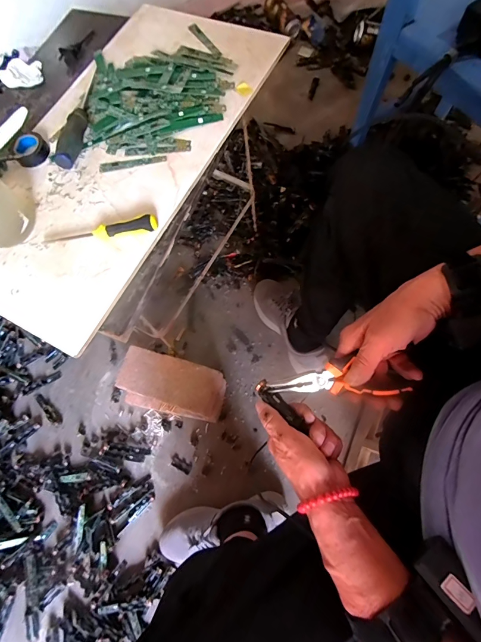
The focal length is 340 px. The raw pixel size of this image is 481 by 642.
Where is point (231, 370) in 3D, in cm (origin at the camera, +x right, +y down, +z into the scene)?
(-2.1, 12.0, 82.9)

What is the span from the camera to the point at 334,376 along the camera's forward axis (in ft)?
1.212

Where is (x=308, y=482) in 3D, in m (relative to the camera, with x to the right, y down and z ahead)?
(0.062, 0.149, 0.317)

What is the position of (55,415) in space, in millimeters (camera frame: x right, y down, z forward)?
(-443, 226, 825)

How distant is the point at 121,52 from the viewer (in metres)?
0.566

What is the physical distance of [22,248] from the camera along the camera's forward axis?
0.461 metres

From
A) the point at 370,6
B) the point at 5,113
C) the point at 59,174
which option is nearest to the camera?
the point at 59,174

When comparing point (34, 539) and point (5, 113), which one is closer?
point (5, 113)

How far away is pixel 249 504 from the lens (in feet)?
2.087

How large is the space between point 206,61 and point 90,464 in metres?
0.810

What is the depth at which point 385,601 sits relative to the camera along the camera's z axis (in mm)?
272

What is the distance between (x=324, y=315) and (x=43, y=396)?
2.287 ft

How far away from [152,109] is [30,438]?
2.474 feet

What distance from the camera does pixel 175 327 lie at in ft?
2.882

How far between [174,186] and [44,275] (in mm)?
209

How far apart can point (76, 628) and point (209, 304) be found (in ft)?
2.344

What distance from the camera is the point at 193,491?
743 mm

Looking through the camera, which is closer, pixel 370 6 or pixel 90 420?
pixel 90 420

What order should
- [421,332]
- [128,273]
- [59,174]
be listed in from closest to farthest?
[421,332]
[128,273]
[59,174]

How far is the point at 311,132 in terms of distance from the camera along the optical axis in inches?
40.59

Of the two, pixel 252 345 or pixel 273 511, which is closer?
pixel 273 511

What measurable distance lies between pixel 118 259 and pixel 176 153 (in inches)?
7.14

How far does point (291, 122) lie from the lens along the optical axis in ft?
3.491
